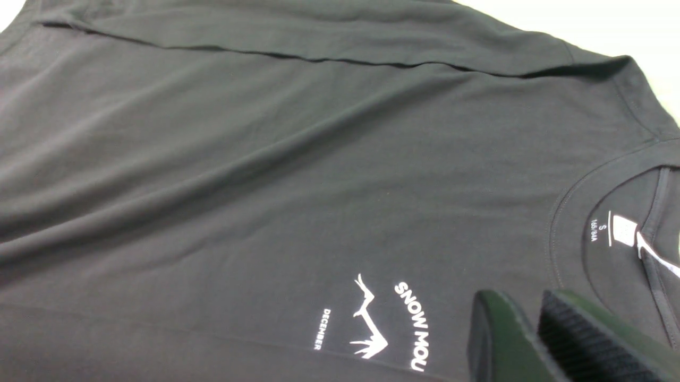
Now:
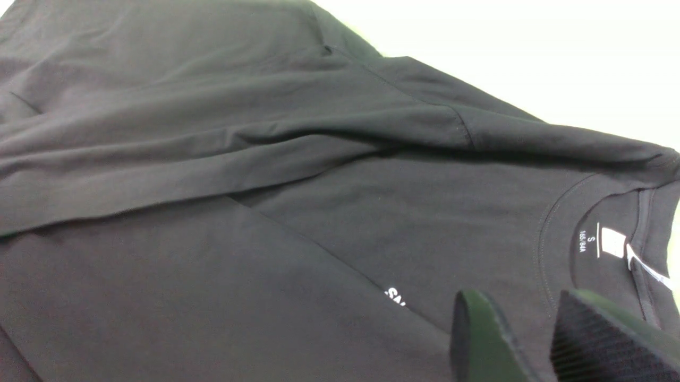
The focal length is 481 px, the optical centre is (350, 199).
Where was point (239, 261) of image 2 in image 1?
[251, 260]
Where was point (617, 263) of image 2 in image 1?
[628, 252]
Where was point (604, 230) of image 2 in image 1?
[616, 218]
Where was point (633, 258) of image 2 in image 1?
[643, 247]
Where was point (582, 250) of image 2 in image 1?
[594, 239]
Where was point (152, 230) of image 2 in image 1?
[165, 231]
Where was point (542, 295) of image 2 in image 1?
[553, 286]
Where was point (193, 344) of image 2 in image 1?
[209, 342]
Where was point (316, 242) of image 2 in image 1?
[326, 239]
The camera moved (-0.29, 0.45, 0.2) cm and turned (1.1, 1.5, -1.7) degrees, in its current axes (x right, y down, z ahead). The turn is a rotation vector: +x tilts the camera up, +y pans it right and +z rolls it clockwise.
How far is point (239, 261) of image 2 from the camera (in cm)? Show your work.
Match in image 1: (251, 260)
Lens distortion: small
Corrected for the turn = (251, 260) rotated by (-1.1, -1.5, 1.7) degrees = (236, 267)
Parallax in y = 267 − 261 = 6 px, too small to triangulate
Depth by eye ≈ 36.2 cm
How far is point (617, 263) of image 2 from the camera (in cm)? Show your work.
Match in image 1: (628, 252)
Lens distortion: small
Corrected for the turn = (628, 252) rotated by (-1.1, -1.5, 1.7) degrees = (610, 268)
Parallax in x = 610 − 617 = -7 px, too small to triangulate
Depth by eye ≈ 35.4 cm
